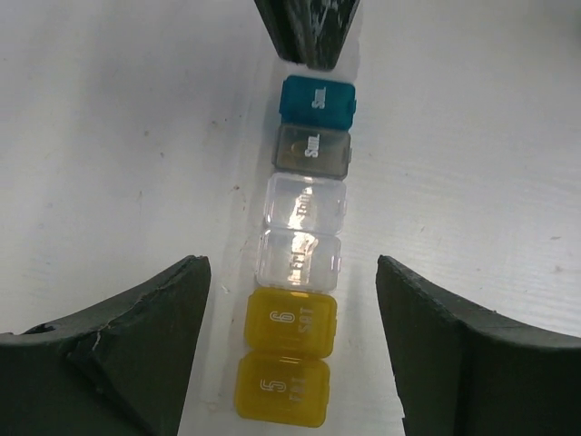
Tell me if the surface at column 459, row 212 is nearer to the camera than 0.1 meters. (yes/no)
No
Quick one: how much further out is the surface at column 367, row 233 than the surface at column 310, row 311? Reply in plain English.
The difference in camera distance, the surface at column 367, row 233 minus the surface at column 310, row 311, is 0.035 meters.
Which one is more distant from the lens: the surface at column 59, row 136 or the surface at column 169, row 307? Reply in plain English.
Of the surface at column 59, row 136 and the surface at column 169, row 307, the one farther from the camera is the surface at column 59, row 136.
Estimate the real-world distance between the surface at column 367, row 233 and the surface at column 310, row 311. Reply in plain English.
Taking depth into account, the surface at column 367, row 233 and the surface at column 310, row 311 are 0.060 meters apart.
Looking at this photo, what's the depth of the surface at column 209, row 340? Reply in plain English.
Relative to the camera, the surface at column 209, row 340 sits at a depth of 0.183 meters.
What's the range from the camera to the surface at column 23, row 88? Reply in plain English.
The surface at column 23, row 88 has a depth from the camera of 0.210 meters.
